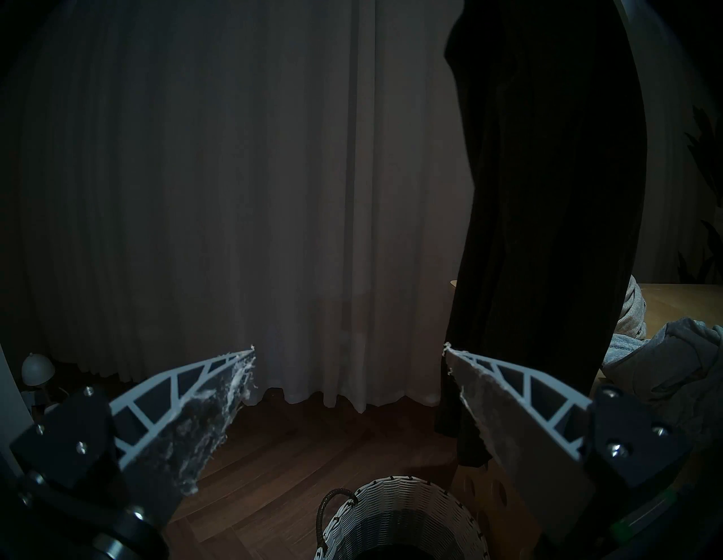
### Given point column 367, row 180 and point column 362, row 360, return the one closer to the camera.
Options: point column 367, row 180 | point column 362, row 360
point column 367, row 180

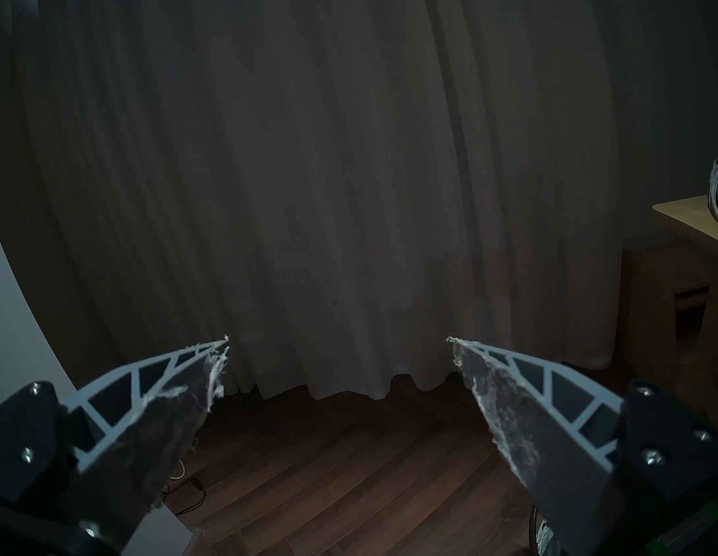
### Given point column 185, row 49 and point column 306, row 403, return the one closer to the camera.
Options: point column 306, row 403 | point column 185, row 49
point column 185, row 49

